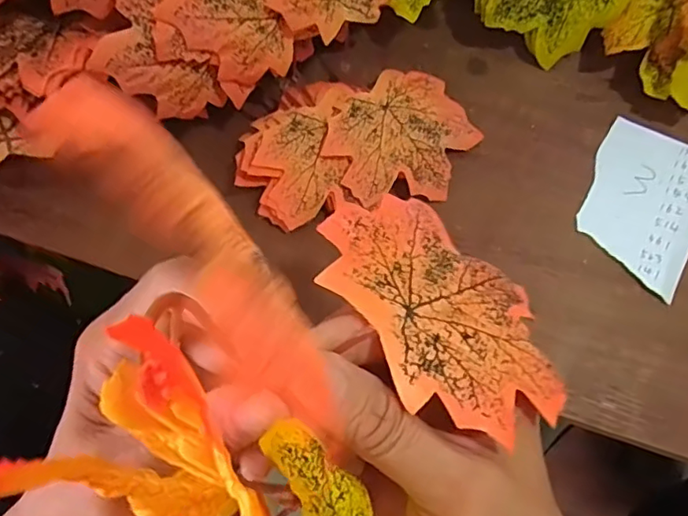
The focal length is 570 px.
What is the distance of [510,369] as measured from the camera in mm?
171

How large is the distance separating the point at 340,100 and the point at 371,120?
0.022m

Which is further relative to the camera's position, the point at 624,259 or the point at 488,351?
the point at 624,259

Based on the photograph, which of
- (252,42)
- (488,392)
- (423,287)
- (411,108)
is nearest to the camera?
(488,392)

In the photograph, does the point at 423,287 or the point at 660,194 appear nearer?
the point at 423,287

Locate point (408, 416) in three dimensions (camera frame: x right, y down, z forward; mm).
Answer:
(18, 44, 157)

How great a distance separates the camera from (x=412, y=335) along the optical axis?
168mm

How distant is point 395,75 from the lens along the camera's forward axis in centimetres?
33.9

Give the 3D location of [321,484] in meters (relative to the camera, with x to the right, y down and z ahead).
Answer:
(-0.006, 0.060, 0.150)

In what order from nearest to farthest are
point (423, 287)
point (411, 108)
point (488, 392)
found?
point (488, 392) → point (423, 287) → point (411, 108)

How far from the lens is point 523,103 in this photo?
1.179 feet

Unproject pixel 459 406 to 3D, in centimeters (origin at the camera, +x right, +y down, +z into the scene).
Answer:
(3.2, 4.1, 15.7)

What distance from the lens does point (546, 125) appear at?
1.164 feet

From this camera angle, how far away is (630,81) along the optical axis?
0.360 meters

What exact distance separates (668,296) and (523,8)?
18.8 centimetres

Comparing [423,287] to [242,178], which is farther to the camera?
[242,178]

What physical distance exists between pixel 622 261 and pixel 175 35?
0.271 metres

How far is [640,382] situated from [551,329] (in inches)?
2.08

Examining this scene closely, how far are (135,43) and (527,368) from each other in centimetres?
24.3

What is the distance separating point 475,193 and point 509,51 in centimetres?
10.5

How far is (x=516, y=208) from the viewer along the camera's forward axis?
1.105 feet

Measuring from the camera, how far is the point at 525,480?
16.0 centimetres

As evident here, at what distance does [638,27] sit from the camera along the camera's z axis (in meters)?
0.340
